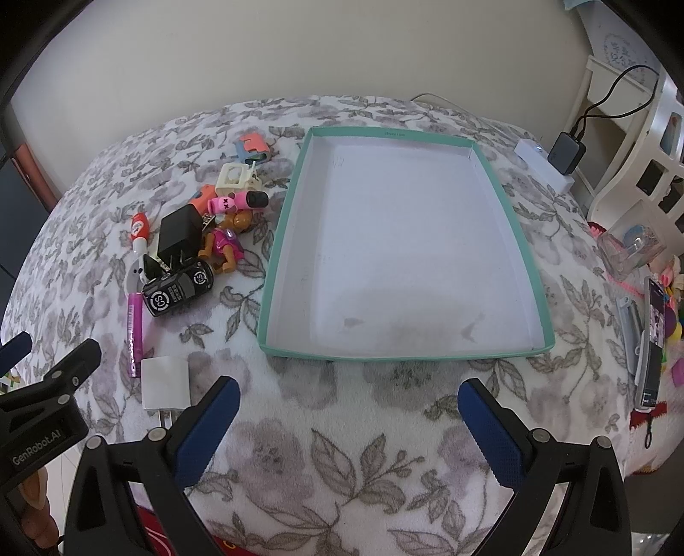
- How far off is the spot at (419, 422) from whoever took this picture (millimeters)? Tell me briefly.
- The spot at (419, 422) sits about 169 mm away.
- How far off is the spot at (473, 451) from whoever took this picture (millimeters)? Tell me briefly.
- The spot at (473, 451) sits about 156 mm away.
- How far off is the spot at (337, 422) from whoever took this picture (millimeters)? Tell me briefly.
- The spot at (337, 422) sits about 171 mm away.
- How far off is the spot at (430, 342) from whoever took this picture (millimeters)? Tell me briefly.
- The spot at (430, 342) sits about 195 mm away.
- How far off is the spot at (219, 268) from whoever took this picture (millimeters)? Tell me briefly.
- The spot at (219, 268) sits about 225 mm away.
